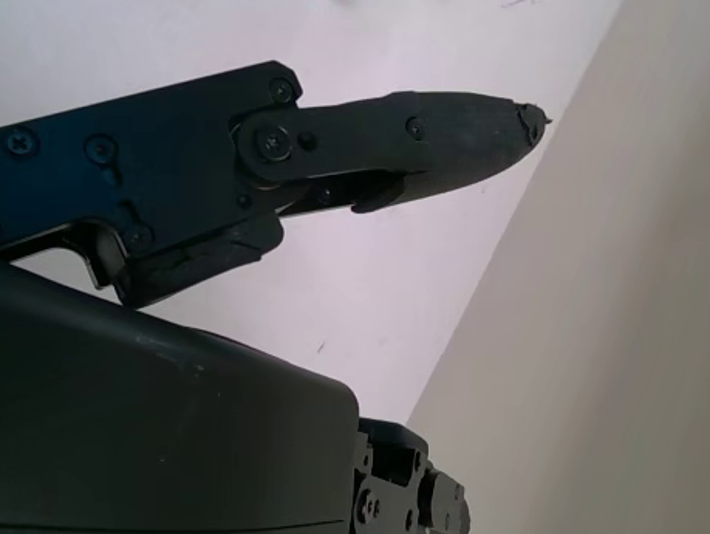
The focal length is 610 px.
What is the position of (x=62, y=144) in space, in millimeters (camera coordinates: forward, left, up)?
(70, 35, 15)

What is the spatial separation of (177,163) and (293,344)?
29.6 cm

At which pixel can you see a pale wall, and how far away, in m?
[676,248], 0.619 m

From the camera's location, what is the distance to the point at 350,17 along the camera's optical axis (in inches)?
12.94

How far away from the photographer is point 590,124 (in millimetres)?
668

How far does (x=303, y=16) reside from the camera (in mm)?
300

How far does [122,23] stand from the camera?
8.75 inches

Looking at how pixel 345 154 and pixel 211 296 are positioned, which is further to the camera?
pixel 211 296

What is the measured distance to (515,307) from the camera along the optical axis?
61.7cm

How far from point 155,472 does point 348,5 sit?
1.015 ft

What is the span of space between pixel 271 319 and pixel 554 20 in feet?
1.33

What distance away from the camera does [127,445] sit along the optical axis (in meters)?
0.06

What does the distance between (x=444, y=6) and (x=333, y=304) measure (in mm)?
212

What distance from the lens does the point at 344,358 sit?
0.42 meters

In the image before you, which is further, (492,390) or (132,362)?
(492,390)

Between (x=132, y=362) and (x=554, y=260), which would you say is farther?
(x=554, y=260)

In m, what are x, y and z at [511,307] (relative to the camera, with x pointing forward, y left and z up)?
(0.617, -0.154, -0.039)

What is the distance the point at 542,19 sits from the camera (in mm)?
536
